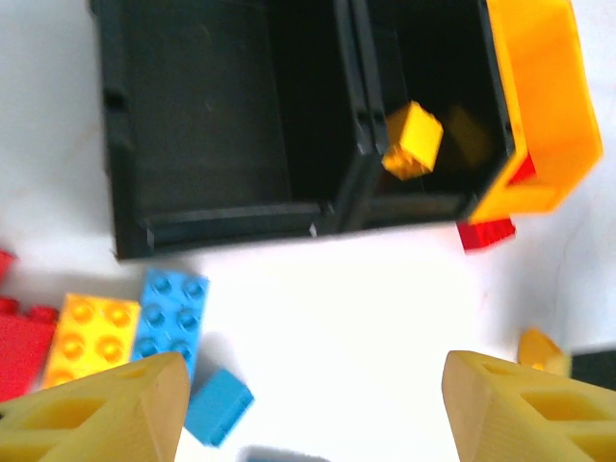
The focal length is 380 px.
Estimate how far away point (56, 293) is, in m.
0.185
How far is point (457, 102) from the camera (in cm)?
27.6
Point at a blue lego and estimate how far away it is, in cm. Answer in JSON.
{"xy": [218, 404], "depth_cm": 18.3}
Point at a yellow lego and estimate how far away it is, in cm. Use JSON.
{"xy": [94, 331], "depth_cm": 17.3}
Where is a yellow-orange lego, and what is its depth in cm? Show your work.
Location: (414, 130)
Edges: (408, 178), (417, 103)
Size in the image = √((417 - 408)² + (178 - 103)²) = 76 px
True size ≈ 5.5 cm
Distance = focal length × true size / size in the image = 380 × 5.5 / 76 = 27.5 cm
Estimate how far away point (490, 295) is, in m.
0.335
